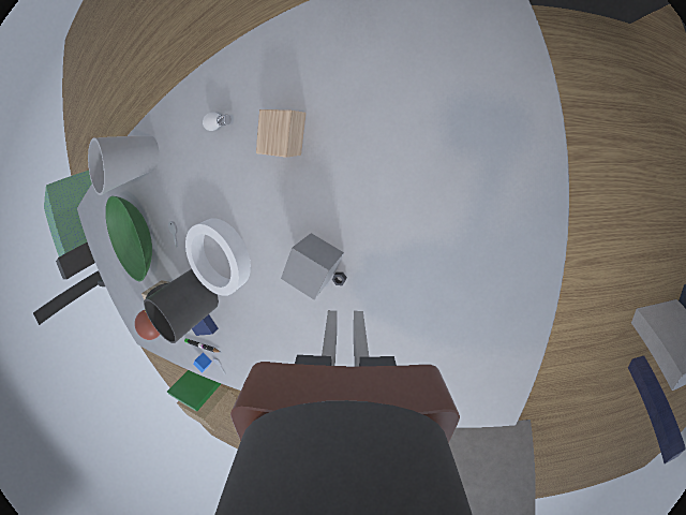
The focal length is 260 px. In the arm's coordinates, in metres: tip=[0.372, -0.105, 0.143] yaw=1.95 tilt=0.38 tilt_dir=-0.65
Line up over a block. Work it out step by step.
Block: at (311, 265)
Going straight down, the gripper lands at: (375, 265)
Gap right in the picture ≈ -0.049 m
Gap up in the picture ≈ 0.010 m
Picture right, in the arm's axes = (cos(yaw), sin(yaw)) = (cos(1.95), sin(1.95)) = (-0.370, 0.929)
Picture up, in the arm's axes = (-sin(yaw), cos(yaw)) = (-0.929, -0.370)
Move = gap right × picture right + gap up × picture up = -0.049 × (-0.370, 0.929) + 0.010 × (-0.929, -0.370) = (0.009, -0.049) m
New position = tip + move = (0.372, -0.105) + (0.009, -0.049) = (0.381, -0.154) m
Length of the move = √(0.009² + (-0.049)²) = 0.050 m
Lined up to begin with (within 0.02 m)? 0.050 ≥ 0.02, so no
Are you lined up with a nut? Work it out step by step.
Nut: at (341, 276)
Going straight down, the gripper lands at: (375, 265)
Gap right in the picture ≈ -0.032 m
Gap up in the picture ≈ -0.015 m
Picture right, in the arm's axes = (cos(yaw), sin(yaw)) = (cos(1.95), sin(1.95)) = (-0.370, 0.929)
Picture up, in the arm's axes = (-sin(yaw), cos(yaw)) = (-0.929, -0.370)
Move = gap right × picture right + gap up × picture up = -0.032 × (-0.370, 0.929) + (-0.015) × (-0.929, -0.370) = (0.026, -0.024) m
New position = tip + move = (0.372, -0.105) + (0.026, -0.024) = (0.398, -0.129) m
Length of the move = √(0.026² + (-0.024)²) = 0.035 m
Lined up (within 0.02 m)? 0.035 ≥ 0.02, so no
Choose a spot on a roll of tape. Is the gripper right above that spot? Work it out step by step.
Roll of tape: at (232, 250)
Going straight down, the gripper lands at: (375, 265)
Gap right in the picture ≈ -0.162 m
Gap up in the picture ≈ -0.001 m
Picture right, in the arm's axes = (cos(yaw), sin(yaw)) = (cos(1.95), sin(1.95)) = (-0.370, 0.929)
Picture up, in the arm's axes = (-sin(yaw), cos(yaw)) = (-0.929, -0.370)
Move = gap right × picture right + gap up × picture up = -0.162 × (-0.370, 0.929) + (-0.001) × (-0.929, -0.370) = (0.061, -0.150) m
New position = tip + move = (0.372, -0.105) + (0.061, -0.150) = (0.433, -0.255) m
Length of the move = √(0.061² + (-0.150)²) = 0.162 m
Lined up (within 0.02 m)? 0.162 ≥ 0.02, so no
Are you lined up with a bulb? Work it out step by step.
Bulb: at (215, 120)
Going straight down, the gripper lands at: (375, 265)
Gap right in the picture ≈ -0.172 m
Gap up in the picture ≈ 0.146 m
Picture right, in the arm's axes = (cos(yaw), sin(yaw)) = (cos(1.95), sin(1.95)) = (-0.370, 0.929)
Picture up, in the arm's axes = (-sin(yaw), cos(yaw)) = (-0.929, -0.370)
Move = gap right × picture right + gap up × picture up = -0.172 × (-0.370, 0.929) + 0.146 × (-0.929, -0.370) = (-0.072, -0.214) m
New position = tip + move = (0.372, -0.105) + (-0.072, -0.214) = (0.300, -0.319) m
Length of the move = √((-0.072)² + (-0.214)²) = 0.226 m
Lined up (within 0.02 m)? 0.226 ≥ 0.02, so no
